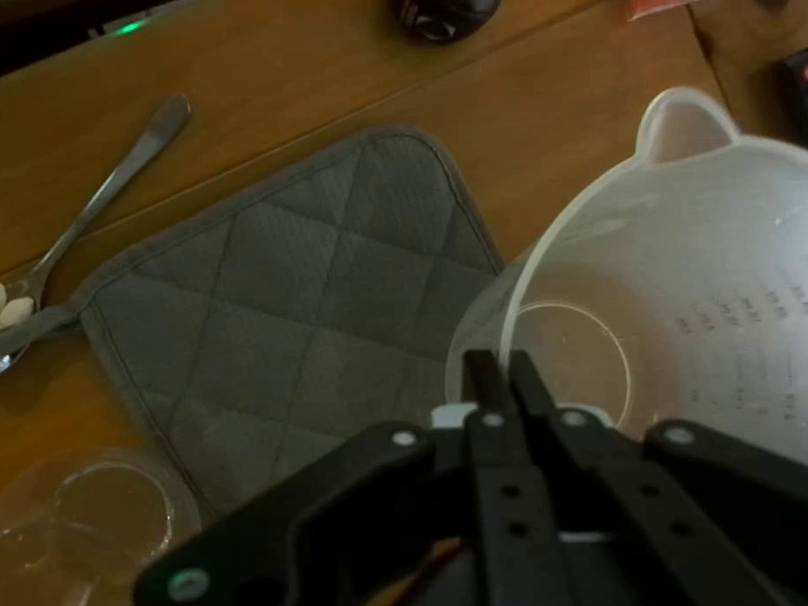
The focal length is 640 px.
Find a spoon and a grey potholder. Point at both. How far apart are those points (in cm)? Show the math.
Spoon: pixel (73, 233), depth ≈ 31.2 cm
Grey potholder: pixel (284, 294), depth ≈ 33.2 cm
Gap in the image plane ≈ 10.3 cm
Depth gap = 33.2 - 31.2 = 2.0 cm
Straight-line distance = sqrt(gap in the image plane^2 + depth gap^2) = sqrt(10.3^2 + 2.0^2) = 10.5 cm
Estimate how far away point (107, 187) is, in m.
0.314
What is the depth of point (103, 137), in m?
0.317
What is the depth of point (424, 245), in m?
0.346
